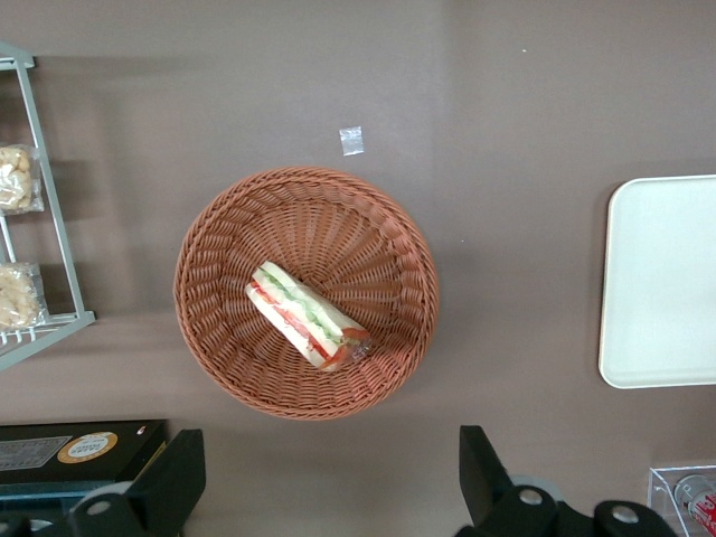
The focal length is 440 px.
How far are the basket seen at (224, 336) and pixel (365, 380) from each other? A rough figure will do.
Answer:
7 inches
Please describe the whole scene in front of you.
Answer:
A round wicker basket holding a wrapped sandwich sits near the middle of a plain grey-brown surface. A pale rectangular tray is on the right, and a light-coloured rack with clear bags of pale food is on the left. Along the bottom are a black box, the dark gripper fingers, and a clear container holding a can with red on it.
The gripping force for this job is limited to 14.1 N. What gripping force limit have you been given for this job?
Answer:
14.1 N
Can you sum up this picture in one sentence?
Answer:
A wrapped sandwich lies in a round brown wicker basket on a grey-brown surface, with a pale tray, a rack and other items around the edges.
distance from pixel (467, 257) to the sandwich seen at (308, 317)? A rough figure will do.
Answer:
8 inches
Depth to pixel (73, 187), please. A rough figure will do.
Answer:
20 inches
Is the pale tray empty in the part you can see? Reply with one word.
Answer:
Yes
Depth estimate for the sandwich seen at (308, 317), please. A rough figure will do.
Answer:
18 inches
